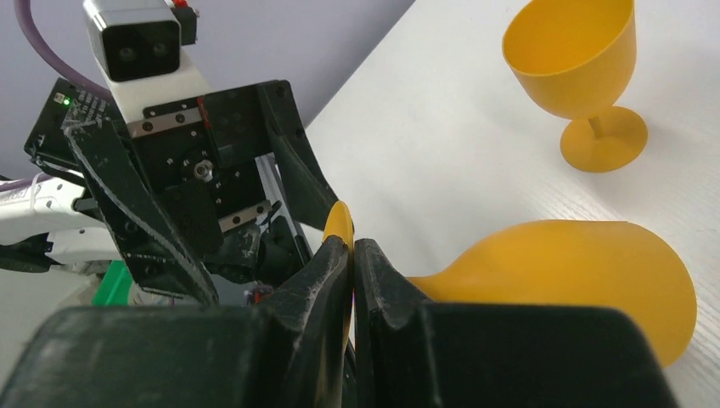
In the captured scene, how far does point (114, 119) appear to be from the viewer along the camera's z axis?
26.1 centimetres

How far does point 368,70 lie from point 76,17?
451 mm

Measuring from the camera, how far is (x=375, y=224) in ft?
1.72

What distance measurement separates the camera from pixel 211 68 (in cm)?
64.6

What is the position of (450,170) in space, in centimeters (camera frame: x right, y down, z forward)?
(12.0, -4.1, 47.3)

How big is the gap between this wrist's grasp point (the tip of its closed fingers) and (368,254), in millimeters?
29

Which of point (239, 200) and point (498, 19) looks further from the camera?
point (498, 19)

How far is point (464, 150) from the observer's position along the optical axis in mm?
469

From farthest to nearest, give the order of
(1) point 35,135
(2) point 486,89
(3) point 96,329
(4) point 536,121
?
(2) point 486,89, (4) point 536,121, (1) point 35,135, (3) point 96,329

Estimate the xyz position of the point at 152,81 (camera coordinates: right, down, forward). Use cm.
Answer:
(-12.5, -7.4, 22.3)

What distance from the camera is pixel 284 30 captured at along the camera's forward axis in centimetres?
65.3

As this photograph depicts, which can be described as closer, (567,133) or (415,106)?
(567,133)

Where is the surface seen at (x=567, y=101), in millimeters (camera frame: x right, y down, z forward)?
(157, -75, 272)

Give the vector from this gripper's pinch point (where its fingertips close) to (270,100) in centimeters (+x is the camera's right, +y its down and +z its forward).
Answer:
(-5.6, -8.7, 9.8)

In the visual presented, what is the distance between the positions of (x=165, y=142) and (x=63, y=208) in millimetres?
207

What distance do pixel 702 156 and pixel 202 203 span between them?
0.41 meters

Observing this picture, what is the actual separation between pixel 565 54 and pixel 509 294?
0.750ft

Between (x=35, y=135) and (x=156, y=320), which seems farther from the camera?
(x=35, y=135)

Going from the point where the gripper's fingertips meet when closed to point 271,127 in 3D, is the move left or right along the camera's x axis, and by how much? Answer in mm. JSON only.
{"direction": "left", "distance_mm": 56}

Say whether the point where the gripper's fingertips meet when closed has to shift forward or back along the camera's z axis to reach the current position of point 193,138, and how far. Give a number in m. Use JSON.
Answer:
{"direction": "forward", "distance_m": 0.089}

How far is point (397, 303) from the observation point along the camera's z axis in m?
0.08

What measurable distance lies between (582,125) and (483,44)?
200 mm

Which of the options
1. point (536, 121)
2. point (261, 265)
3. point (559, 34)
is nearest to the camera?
point (559, 34)

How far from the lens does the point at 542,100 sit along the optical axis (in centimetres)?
28.3

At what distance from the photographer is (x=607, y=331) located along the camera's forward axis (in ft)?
0.11

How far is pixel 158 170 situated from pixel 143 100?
42 mm

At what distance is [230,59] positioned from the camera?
64.8 cm
